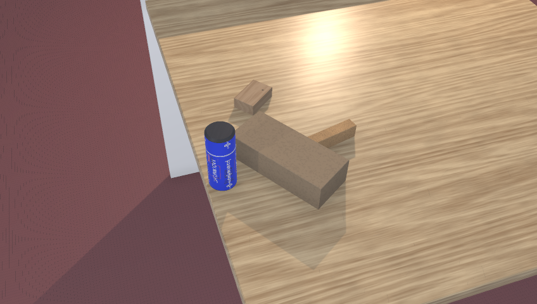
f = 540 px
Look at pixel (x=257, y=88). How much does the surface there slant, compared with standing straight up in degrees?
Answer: 90
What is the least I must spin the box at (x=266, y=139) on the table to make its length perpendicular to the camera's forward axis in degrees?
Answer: 39
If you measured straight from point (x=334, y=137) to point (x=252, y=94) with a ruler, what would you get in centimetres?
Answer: 21.0
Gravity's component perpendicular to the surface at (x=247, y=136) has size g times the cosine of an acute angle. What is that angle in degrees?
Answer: 0
